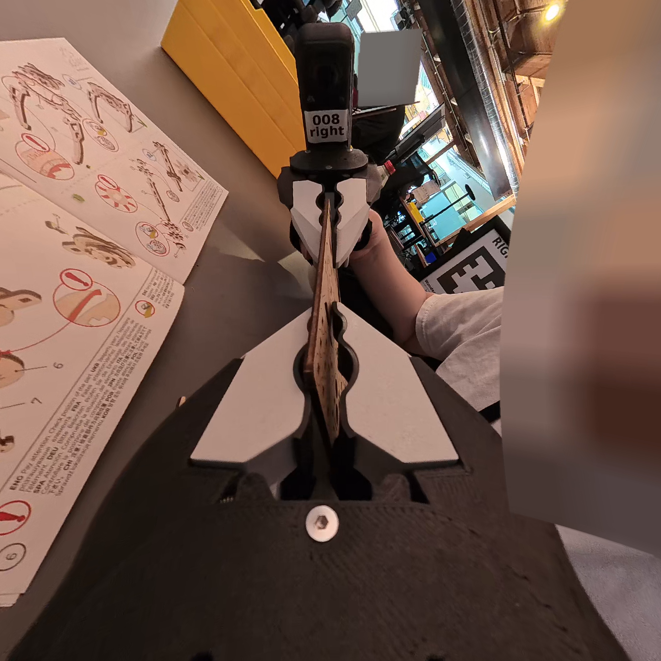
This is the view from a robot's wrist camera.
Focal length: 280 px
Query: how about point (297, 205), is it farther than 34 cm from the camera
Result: no
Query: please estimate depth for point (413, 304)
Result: 43.9 cm or so.
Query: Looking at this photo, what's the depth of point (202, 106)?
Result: Depth: 33.8 cm.
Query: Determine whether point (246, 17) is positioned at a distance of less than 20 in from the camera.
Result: yes
